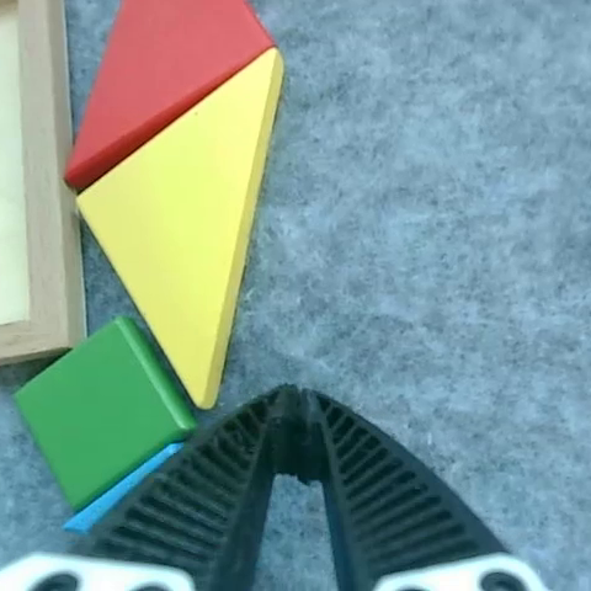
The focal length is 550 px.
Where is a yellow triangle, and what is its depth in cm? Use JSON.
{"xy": [169, 214], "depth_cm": 14.3}
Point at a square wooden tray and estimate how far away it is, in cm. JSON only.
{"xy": [5, 277], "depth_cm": 15.4}
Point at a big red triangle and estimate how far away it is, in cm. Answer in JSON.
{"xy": [171, 49], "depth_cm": 15.2}
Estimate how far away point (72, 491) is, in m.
0.135
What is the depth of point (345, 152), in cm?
15.0
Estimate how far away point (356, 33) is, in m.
0.155
